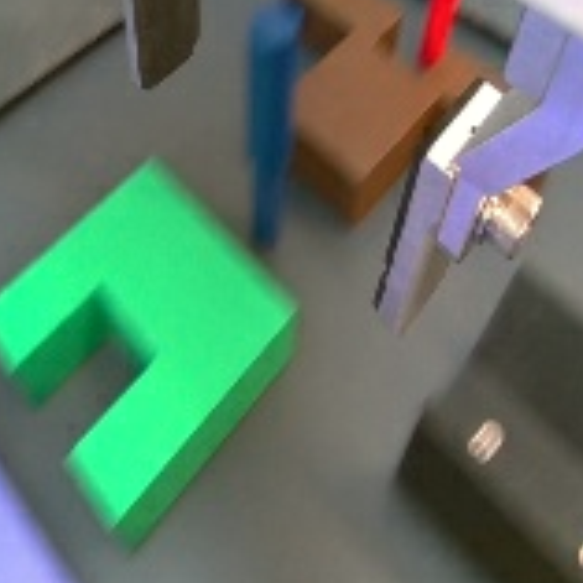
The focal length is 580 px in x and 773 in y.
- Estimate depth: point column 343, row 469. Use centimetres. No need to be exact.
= 26
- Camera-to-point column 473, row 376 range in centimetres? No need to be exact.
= 28
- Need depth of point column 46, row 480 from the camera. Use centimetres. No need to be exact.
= 24
